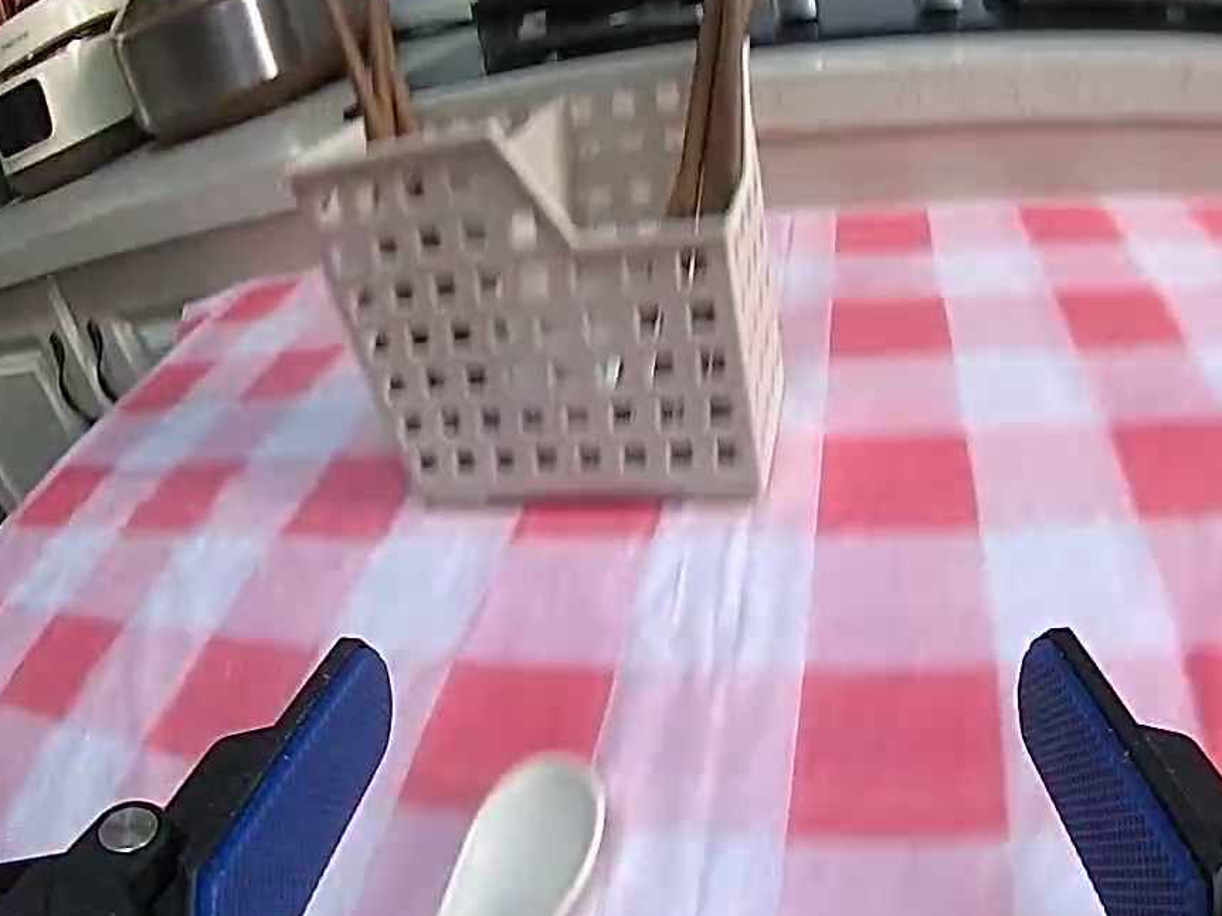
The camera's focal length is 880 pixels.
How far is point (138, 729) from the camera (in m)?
0.258
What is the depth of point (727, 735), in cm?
23.5
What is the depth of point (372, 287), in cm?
28.4
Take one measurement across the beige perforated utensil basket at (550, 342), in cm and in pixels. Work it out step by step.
Physical span ≈ 15.6 cm
Opposite edges: (516, 94), (561, 495)
Span in the image = sqrt((561 - 516)^2 + (495 - 94)^2) = 404 px
